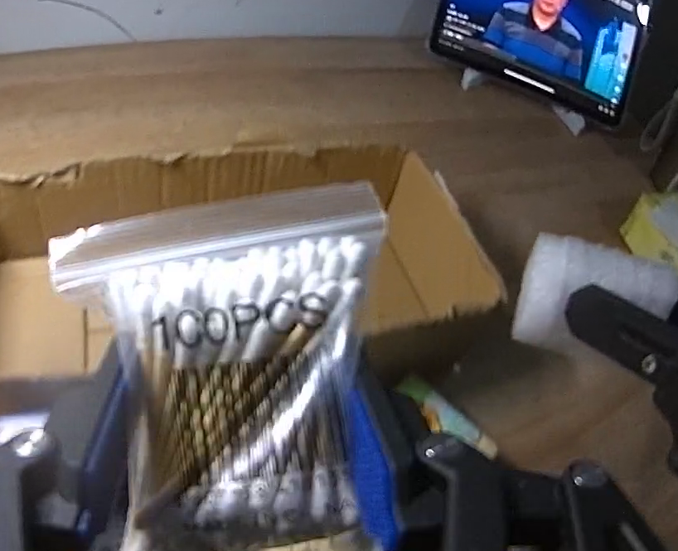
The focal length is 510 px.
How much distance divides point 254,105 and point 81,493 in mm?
391

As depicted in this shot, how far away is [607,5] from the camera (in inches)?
18.32

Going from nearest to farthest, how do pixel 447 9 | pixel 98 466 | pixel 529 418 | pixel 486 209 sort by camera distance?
pixel 98 466
pixel 529 418
pixel 486 209
pixel 447 9

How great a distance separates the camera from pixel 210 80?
42.3 centimetres

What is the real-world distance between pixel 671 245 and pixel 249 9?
463 mm

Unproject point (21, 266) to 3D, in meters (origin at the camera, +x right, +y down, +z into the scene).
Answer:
(-0.180, -0.002, 0.251)

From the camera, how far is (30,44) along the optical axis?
39.5cm

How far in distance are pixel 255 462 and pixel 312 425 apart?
0.046ft

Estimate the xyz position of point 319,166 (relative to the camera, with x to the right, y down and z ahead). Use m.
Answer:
(-0.011, -0.062, 0.288)

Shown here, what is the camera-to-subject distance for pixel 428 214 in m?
0.291

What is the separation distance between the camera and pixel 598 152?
0.503m

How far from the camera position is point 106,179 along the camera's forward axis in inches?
9.54

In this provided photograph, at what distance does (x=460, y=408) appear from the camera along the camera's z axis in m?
0.281

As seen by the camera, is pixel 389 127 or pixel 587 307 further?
pixel 389 127

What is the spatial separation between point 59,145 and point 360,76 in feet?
0.978

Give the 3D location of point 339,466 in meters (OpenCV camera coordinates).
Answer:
(0.001, 0.040, 0.102)

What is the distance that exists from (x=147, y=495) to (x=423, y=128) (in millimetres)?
417

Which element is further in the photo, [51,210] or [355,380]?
[51,210]

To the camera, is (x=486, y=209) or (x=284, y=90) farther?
(x=284, y=90)

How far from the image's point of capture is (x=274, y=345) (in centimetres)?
10.9

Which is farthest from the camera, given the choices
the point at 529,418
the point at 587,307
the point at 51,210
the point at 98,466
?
the point at 529,418

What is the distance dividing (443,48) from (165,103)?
30.7 cm

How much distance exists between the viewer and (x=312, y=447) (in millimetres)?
102
